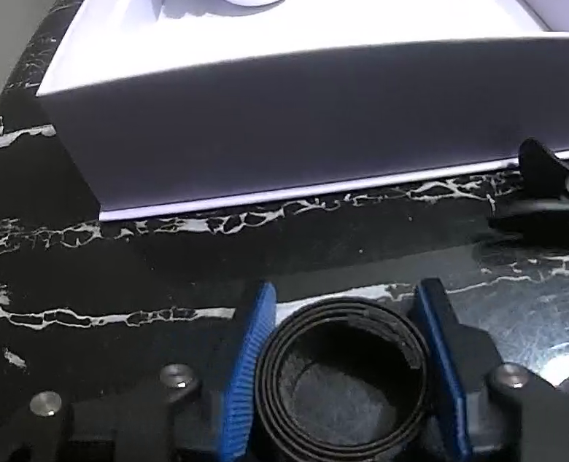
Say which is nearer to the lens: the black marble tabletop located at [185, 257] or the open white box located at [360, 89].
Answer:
The open white box
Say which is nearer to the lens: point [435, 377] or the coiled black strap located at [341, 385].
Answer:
Point [435, 377]
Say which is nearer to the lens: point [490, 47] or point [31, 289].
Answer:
Point [490, 47]
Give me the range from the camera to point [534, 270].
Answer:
12.8 centimetres
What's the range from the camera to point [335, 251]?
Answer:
14.1 centimetres
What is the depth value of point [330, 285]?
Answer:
13.6 centimetres
